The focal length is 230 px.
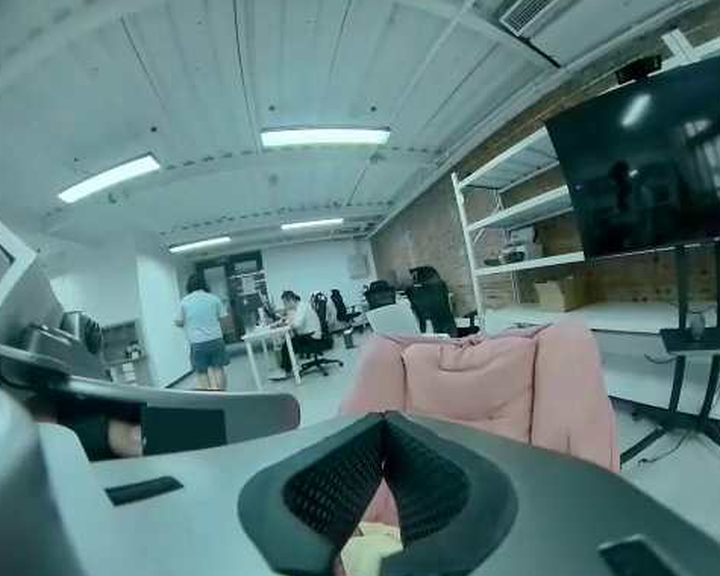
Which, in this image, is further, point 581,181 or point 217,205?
point 217,205

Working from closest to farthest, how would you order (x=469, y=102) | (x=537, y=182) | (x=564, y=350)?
(x=564, y=350)
(x=537, y=182)
(x=469, y=102)

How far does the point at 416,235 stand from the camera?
4019mm

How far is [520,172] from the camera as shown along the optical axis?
1650 mm

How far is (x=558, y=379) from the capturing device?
0.356 m

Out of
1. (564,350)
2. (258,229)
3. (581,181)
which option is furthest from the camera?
(258,229)

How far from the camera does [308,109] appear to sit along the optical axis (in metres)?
1.934

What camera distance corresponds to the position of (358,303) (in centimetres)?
534.1

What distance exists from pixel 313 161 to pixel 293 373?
2781mm

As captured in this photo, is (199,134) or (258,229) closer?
(199,134)

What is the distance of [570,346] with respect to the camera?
0.368 m

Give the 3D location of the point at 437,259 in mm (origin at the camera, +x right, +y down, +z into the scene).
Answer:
(1215, -452, 3486)

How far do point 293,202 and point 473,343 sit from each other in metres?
4.253

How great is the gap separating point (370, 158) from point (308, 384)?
2.784 m

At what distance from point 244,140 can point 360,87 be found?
132.4 centimetres

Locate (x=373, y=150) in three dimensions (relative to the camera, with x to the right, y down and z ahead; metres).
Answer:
(0.135, -1.657, 2.553)

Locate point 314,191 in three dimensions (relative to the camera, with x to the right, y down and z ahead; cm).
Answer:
(-81.0, -167.2, 386.3)

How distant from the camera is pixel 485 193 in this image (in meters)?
2.277

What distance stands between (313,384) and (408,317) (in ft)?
5.101

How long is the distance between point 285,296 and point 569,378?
3061mm

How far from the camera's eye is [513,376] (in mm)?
450

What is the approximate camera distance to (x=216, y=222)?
4.127 m

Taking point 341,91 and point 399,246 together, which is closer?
point 341,91
